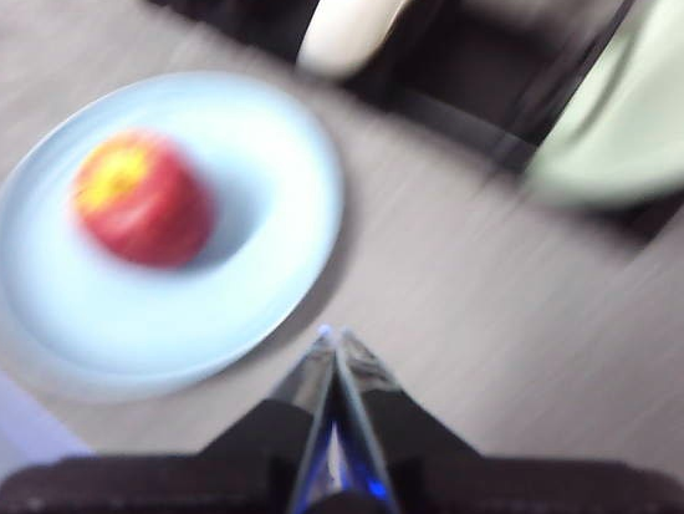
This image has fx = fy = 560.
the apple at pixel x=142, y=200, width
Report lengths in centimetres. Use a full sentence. Side to side, the width of the apple at pixel x=142, y=200 is about 5.7 centimetres.
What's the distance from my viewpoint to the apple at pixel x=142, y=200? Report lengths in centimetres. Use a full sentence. The estimated depth of the apple at pixel x=142, y=200 from the camera is 27.2 centimetres.
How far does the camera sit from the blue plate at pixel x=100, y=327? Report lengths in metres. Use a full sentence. The estimated depth of the blue plate at pixel x=100, y=327 from the camera is 0.310 metres.
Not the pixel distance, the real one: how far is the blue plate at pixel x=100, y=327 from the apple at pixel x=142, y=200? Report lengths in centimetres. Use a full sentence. The estimated distance from the apple at pixel x=142, y=200 to the blue plate at pixel x=100, y=327 is 8.5 centimetres.
